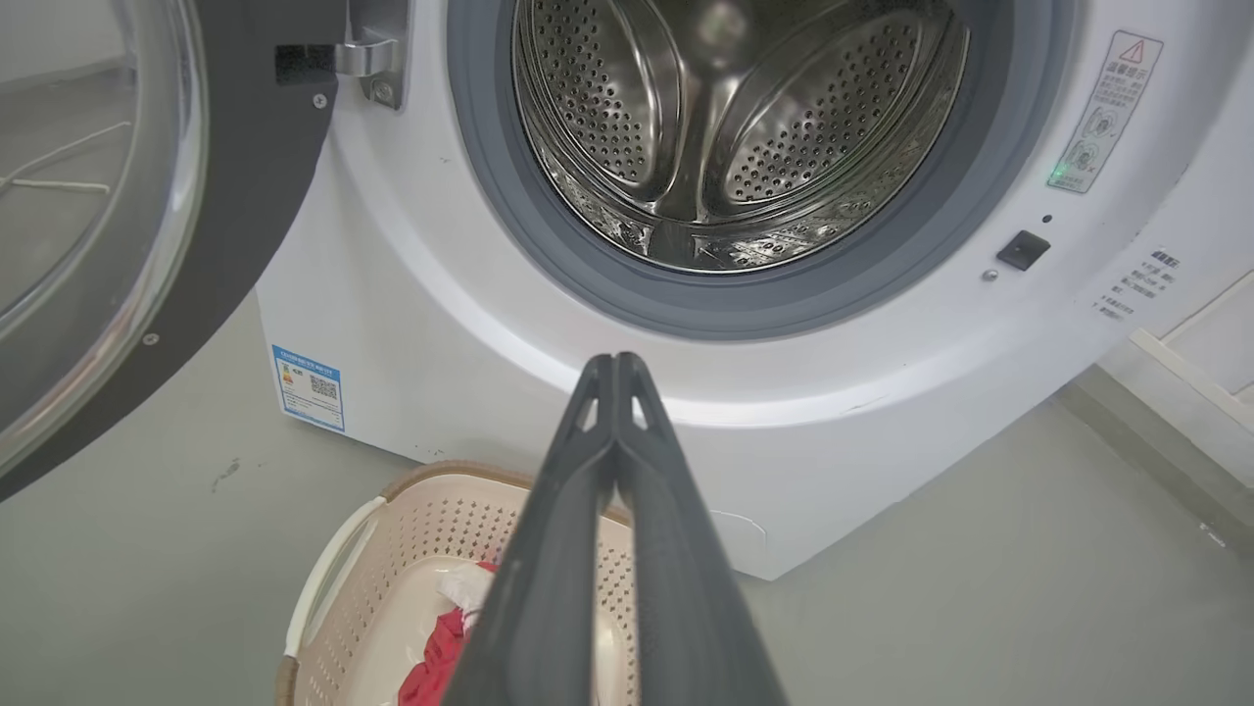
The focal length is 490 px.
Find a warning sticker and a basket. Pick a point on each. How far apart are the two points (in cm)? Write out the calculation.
Warning sticker: pixel (1133, 52), depth ~ 22.5 cm
Basket: pixel (433, 526), depth ~ 46.0 cm
Difference in the image plane ~ 54.3 cm
Depth difference = 46.0 - 22.5 = 23.5 cm
Distance = sqrt(difference in the image plane**2 + depth difference**2) = sqrt(54.3**2 + 23.5**2) = 59.2 cm
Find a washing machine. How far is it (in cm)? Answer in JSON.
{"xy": [811, 197], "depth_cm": 67.1}
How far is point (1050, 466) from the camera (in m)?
1.063
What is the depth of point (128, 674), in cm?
36.1
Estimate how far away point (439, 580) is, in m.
0.485
